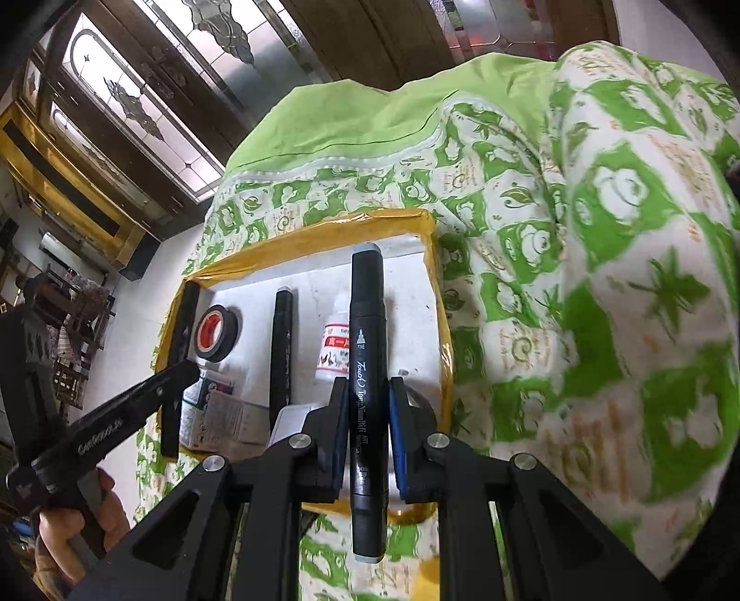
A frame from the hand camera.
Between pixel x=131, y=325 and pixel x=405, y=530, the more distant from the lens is pixel x=131, y=325.
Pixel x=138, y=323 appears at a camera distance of 1.7 m.
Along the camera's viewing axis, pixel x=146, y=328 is 1.6 m out.
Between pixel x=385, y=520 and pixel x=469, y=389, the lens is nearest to pixel x=385, y=520.
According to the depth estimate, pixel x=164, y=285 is 1.7 m from the camera.
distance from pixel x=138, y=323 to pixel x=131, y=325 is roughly 0.2 m
